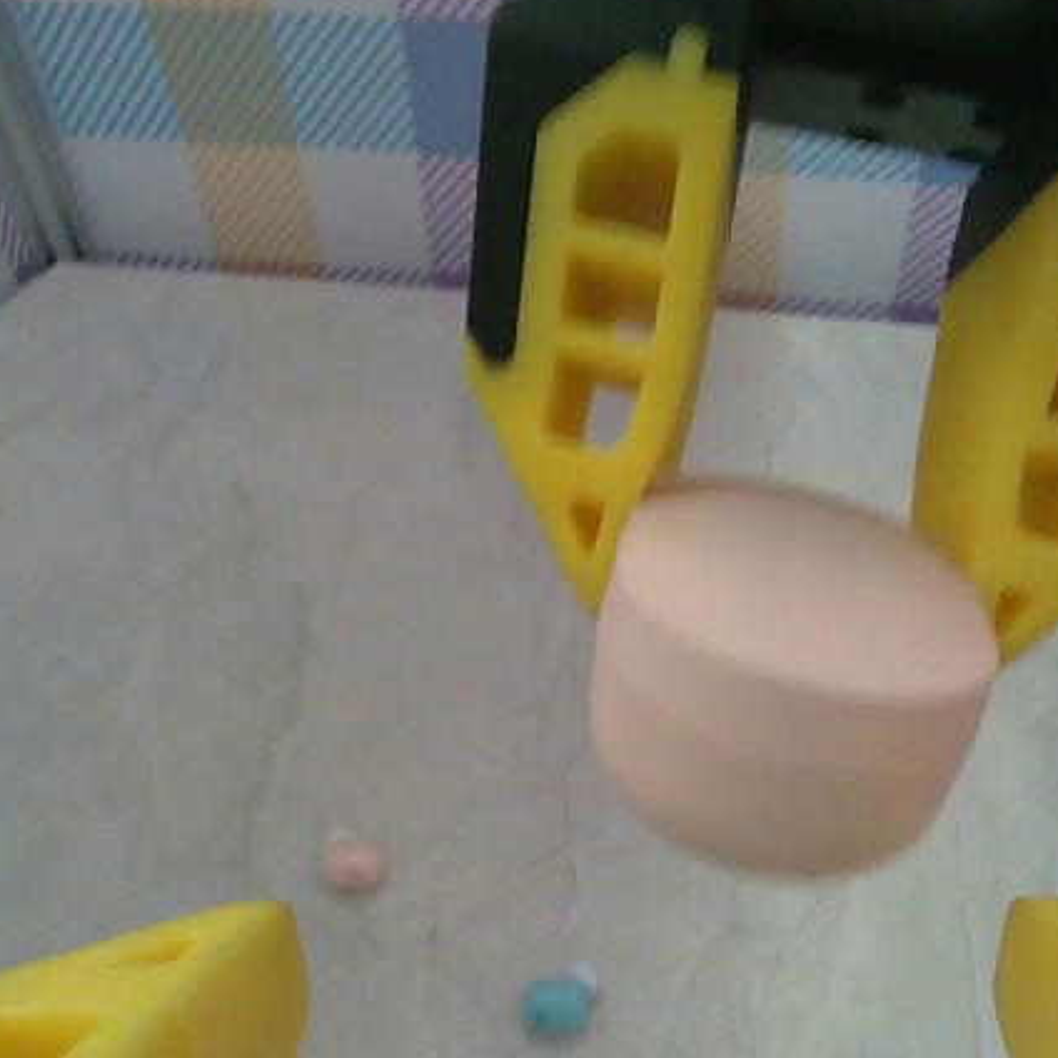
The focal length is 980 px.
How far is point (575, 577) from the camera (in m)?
0.119
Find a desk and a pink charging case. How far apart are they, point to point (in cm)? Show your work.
Desk: at (158, 557), depth ≈ 48.3 cm
Pink charging case: at (787, 674), depth ≈ 8.2 cm
Difference across the image ≈ 25.3 cm
Depth difference = 48.3 - 8.2 = 40.1 cm
Straight-line distance = √(difference across the image² + depth difference²) = √(25.3² + 40.1²) = 47.4 cm
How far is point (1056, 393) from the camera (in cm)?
11.0
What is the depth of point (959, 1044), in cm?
31.6
